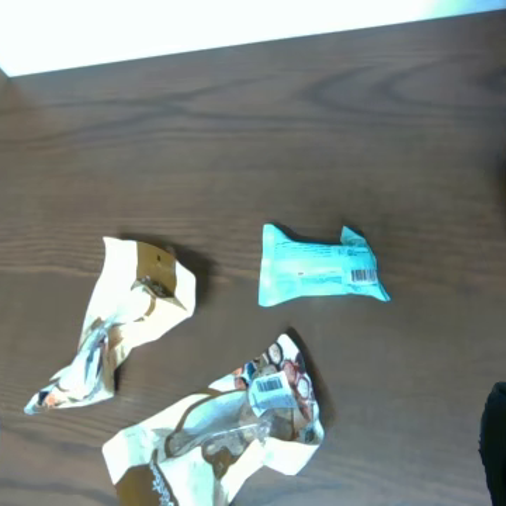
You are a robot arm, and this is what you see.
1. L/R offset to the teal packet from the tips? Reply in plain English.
It comes to 9.5 cm right.
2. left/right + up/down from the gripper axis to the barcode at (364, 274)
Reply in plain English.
Move the gripper 14.5 cm right and 13.4 cm down.
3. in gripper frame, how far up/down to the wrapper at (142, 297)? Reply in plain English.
It's 17.8 cm down in the gripper's frame.
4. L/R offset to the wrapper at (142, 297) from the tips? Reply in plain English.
It comes to 7.0 cm left.
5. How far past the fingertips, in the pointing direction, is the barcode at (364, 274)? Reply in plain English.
Roughly 30.5 cm ahead of the tips.
